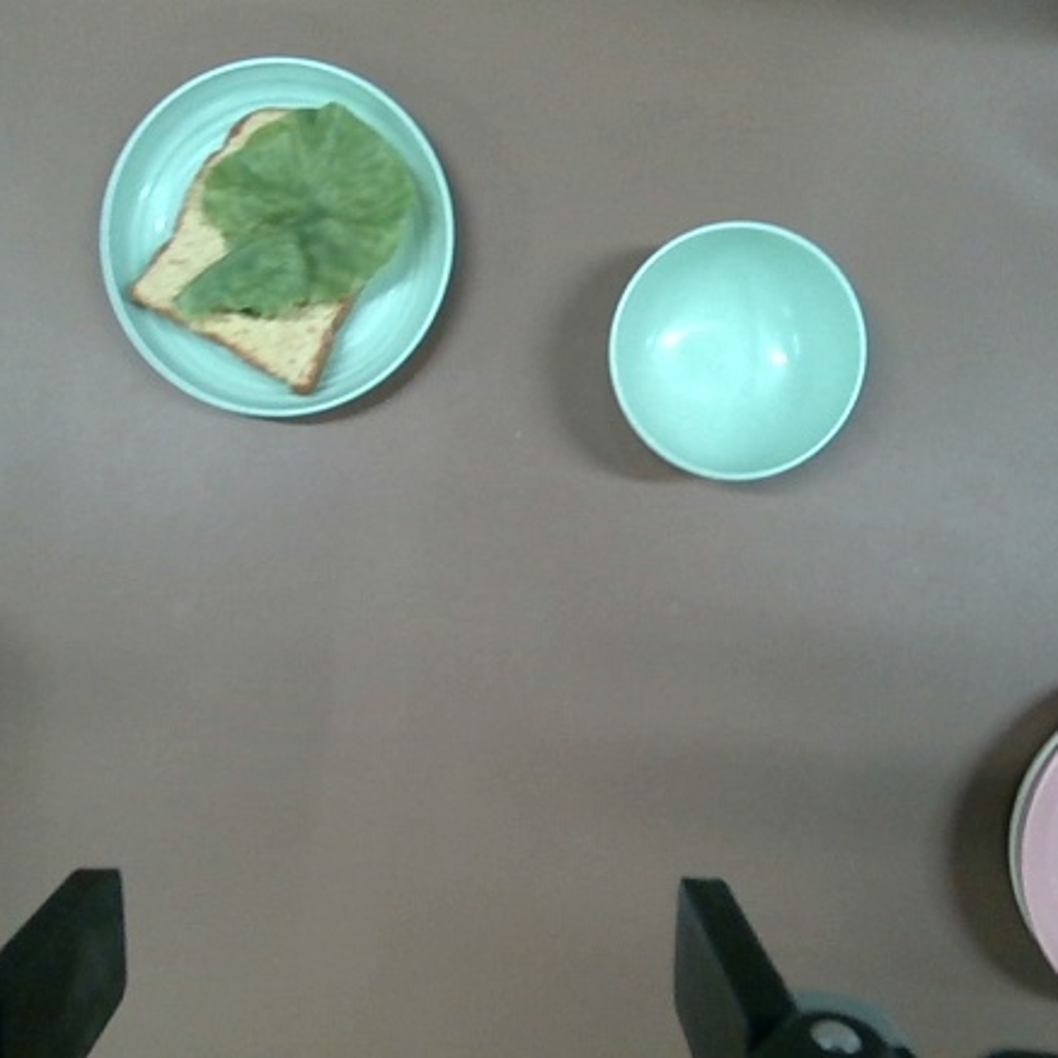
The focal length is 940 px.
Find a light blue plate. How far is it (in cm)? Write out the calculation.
Pixel: (187, 127)
Opposite edges: (277, 59), (277, 415)
Apparent size = 415 - 59 = 356 px
Real size ~ 20.1 cm
Distance = focal length * real size / apparent size = 940 * 20.1 / 356 = 53.1 cm
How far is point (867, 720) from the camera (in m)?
0.555
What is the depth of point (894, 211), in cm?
54.0
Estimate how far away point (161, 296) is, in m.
0.527
